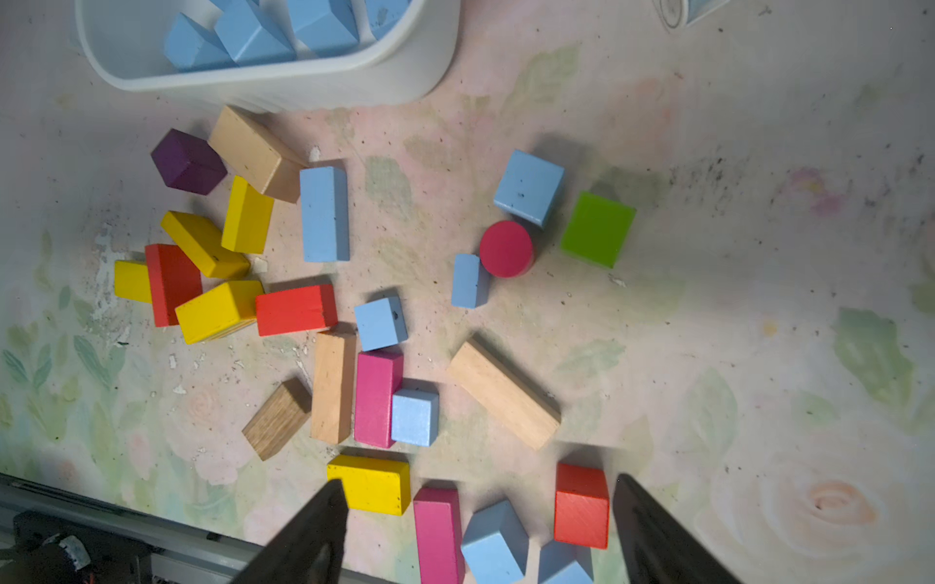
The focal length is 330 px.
With respect to the gripper tips, the lateral displacement of the smooth white plastic tub at pixel [397, 67] is 4.1 cm to the left.
To grasp the blue block at pixel [531, 181], the jaws have to slide right.
The fingertips will meet the green cube after a gripper-frame move of 6.5 cm to the right, 4.8 cm up and 10.7 cm forward.
The forward distance from the fingertips along the tool axis to the blue block at pixel [531, 181] is 12.4 cm.
Along where the gripper points, the separation between its tips and the smooth white plastic tub at pixel [397, 67] is 14.4 cm.
